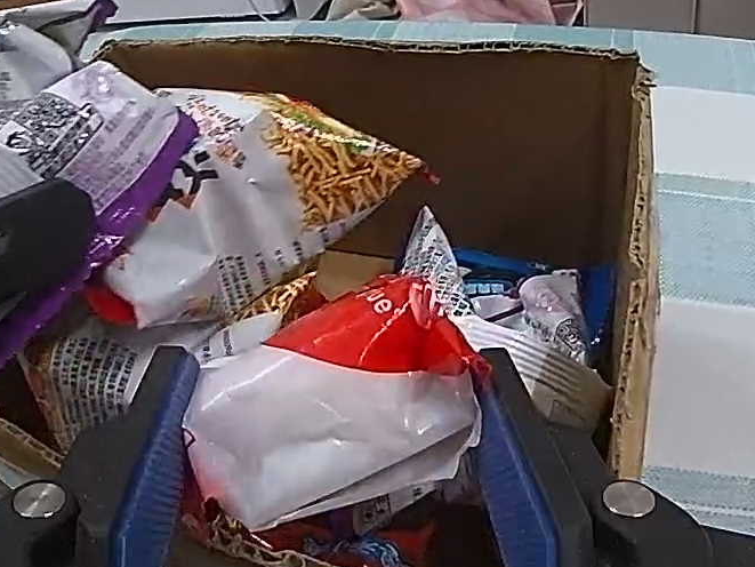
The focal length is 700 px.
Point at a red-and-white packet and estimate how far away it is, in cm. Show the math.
Position in the image: (358, 402)
Edge pixels: (292, 324), (376, 497)
Apparent size = √((376 − 292)² + (497 − 324)²) = 192 px
True size ≈ 3.6 cm
Depth = focal length × true size ÷ apparent size = 700 × 3.6 ÷ 192 = 13.1 cm
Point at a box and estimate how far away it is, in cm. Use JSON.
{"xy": [536, 140], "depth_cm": 23.3}
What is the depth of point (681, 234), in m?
0.296
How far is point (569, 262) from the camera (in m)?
0.259
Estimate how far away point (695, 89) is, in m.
0.379
